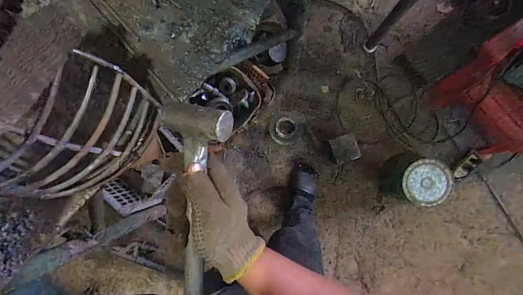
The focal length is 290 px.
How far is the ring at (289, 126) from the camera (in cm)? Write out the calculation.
Edges: (268, 128), (303, 128)
True span ≈ 14.6 cm
Apparent span = 303 − 268 = 35 px
Depth = focal length × true span ÷ apparent span = 290 × 14.6 ÷ 35 = 121.0 cm
